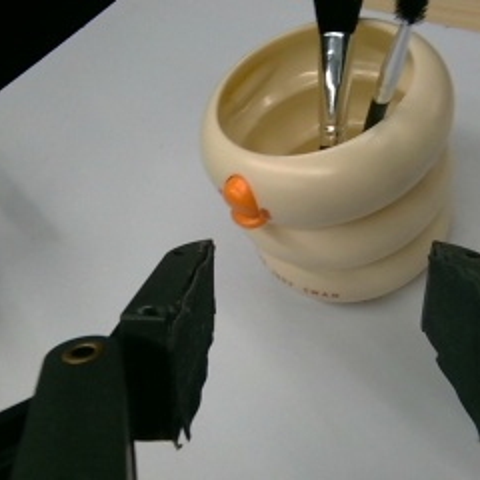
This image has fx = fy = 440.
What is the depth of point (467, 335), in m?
0.083
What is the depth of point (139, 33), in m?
0.453
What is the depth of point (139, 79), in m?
0.401
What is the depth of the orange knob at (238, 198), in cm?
16.8
